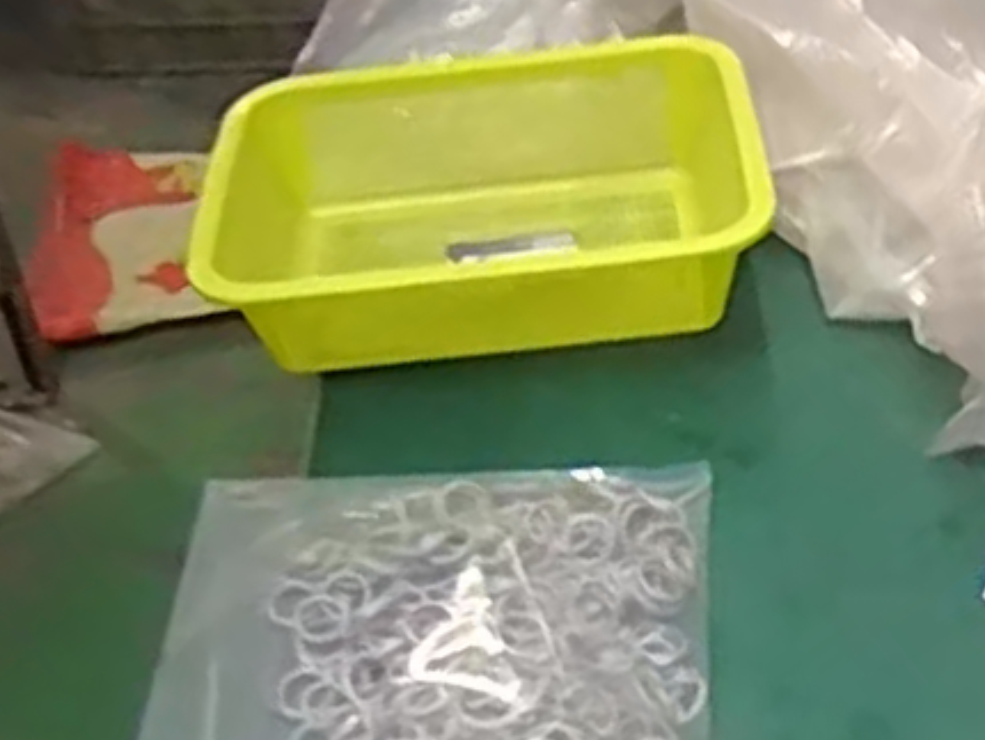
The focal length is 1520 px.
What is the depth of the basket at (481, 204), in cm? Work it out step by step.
Opposite edges: (186, 255), (776, 192)
Physical span ≈ 29.9 cm
Span in pixels = √((776 - 186)² + (255 - 192)²) = 593 px
Depth = focal length · physical span / span in pixels = 1520 · 29.9 / 593 = 76.6 cm
